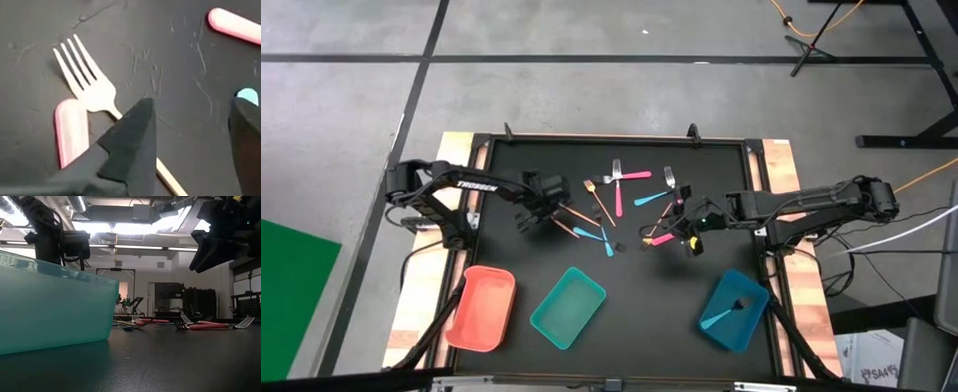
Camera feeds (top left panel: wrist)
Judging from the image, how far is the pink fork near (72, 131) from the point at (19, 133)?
About 0.030 m
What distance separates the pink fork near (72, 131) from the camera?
About 0.218 m
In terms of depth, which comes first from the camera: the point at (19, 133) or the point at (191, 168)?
The point at (19, 133)
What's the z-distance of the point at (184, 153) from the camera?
About 0.247 m
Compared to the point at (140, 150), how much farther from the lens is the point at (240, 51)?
About 0.202 m
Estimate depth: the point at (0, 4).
About 0.218 m
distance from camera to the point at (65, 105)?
About 0.219 m
